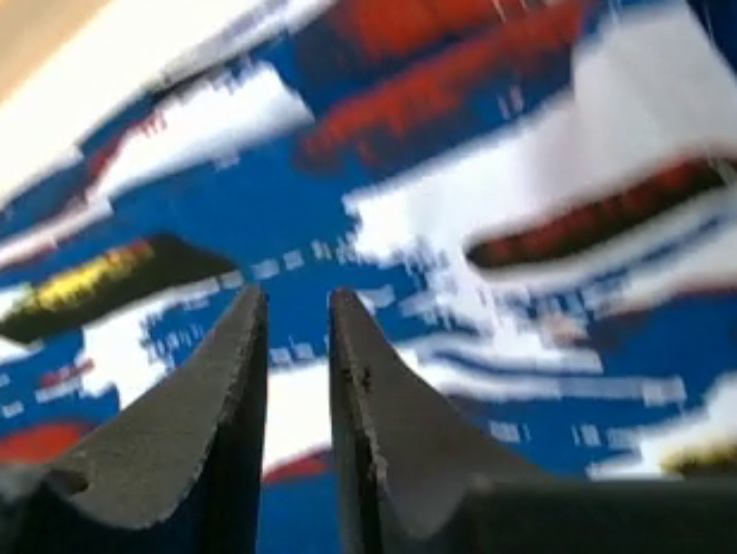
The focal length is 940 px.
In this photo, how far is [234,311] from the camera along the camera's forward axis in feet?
0.439

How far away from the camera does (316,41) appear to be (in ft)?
0.805

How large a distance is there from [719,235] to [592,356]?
4.2 cm

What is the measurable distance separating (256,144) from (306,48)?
3.3 centimetres

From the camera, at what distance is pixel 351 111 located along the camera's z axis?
9.36 inches

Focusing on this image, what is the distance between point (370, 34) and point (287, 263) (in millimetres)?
72

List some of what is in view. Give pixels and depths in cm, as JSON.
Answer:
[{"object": "trousers", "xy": [573, 149], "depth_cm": 20.2}]

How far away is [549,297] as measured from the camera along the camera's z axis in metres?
0.217

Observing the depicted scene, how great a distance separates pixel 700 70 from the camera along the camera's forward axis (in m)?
0.169

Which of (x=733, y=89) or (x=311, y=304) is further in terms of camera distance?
(x=311, y=304)

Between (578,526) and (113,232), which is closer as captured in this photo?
(578,526)

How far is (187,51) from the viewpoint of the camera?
309 mm

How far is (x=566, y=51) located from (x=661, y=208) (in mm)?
38

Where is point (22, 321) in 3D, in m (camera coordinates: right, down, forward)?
(-0.136, 0.017, 0.361)

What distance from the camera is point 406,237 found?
0.241 metres

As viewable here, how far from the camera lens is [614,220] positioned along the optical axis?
20.1cm

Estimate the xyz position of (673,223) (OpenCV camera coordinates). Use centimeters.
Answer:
(6.1, -1.1, 19.2)

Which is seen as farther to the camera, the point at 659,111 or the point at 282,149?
the point at 282,149
